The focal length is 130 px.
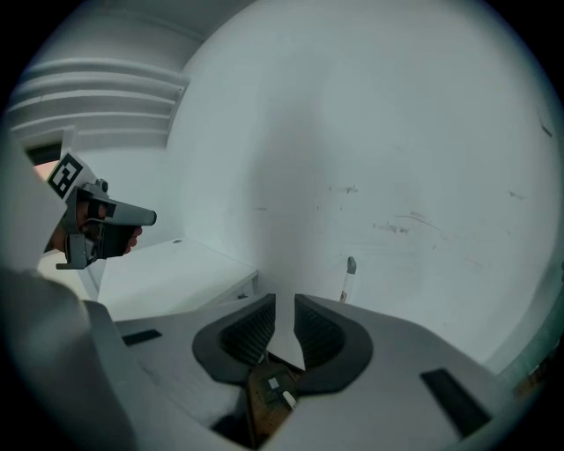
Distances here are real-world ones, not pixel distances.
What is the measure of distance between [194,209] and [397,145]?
3.191 ft

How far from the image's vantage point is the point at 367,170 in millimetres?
266

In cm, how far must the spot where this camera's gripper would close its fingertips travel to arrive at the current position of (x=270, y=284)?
44.8

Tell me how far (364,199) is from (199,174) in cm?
78.4

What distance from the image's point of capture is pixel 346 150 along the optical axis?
0.914 feet

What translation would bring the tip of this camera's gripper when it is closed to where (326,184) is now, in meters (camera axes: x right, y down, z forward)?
(0.119, -0.162, 0.219)

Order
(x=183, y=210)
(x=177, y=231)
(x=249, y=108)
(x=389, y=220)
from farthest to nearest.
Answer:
(x=177, y=231), (x=183, y=210), (x=249, y=108), (x=389, y=220)

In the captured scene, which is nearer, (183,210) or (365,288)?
(365,288)

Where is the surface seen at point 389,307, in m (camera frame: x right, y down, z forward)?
(0.304, 0.232, 0.286)

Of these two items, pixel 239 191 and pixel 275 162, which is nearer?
pixel 275 162

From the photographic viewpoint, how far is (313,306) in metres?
0.084

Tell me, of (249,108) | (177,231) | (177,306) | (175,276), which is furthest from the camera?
(177,231)

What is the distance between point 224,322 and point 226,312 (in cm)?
1.1

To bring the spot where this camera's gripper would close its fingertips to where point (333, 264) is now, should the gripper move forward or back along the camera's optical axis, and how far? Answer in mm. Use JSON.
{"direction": "forward", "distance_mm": 251}

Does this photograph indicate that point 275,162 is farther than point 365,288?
Yes

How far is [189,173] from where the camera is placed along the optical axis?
712 mm

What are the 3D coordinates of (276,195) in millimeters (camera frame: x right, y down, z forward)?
(-21, -100, 412)

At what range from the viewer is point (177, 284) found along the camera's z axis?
40.9 cm

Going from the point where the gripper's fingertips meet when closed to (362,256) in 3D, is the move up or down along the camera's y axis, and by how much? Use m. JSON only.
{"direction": "down", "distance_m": 0.024}

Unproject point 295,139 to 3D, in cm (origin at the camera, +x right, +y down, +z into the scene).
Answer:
(3.6, -24.8, 33.8)

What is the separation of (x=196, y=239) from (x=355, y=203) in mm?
941

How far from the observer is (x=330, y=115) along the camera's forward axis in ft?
0.902

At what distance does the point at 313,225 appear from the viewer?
1.204 feet

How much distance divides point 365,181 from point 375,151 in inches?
2.90

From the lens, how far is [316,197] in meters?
0.346

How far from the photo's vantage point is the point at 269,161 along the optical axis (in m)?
0.399

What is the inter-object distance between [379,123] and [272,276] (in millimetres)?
573
